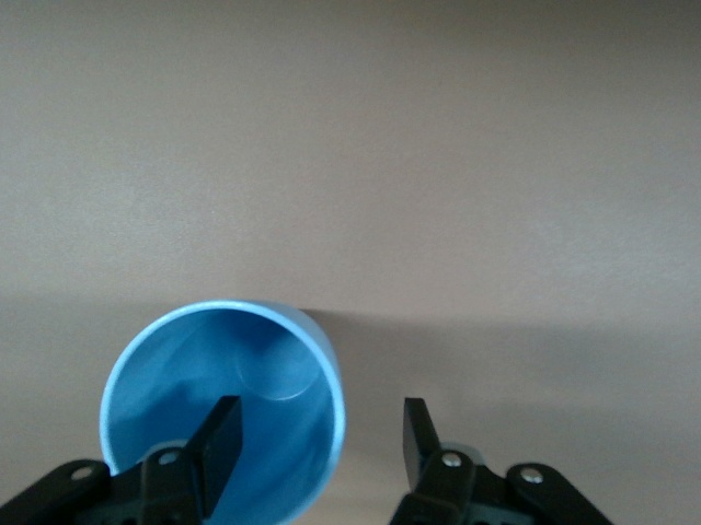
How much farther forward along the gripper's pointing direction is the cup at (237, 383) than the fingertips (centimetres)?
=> Roughly 6.0 cm.
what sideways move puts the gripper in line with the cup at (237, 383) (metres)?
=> Left: 0.050 m.
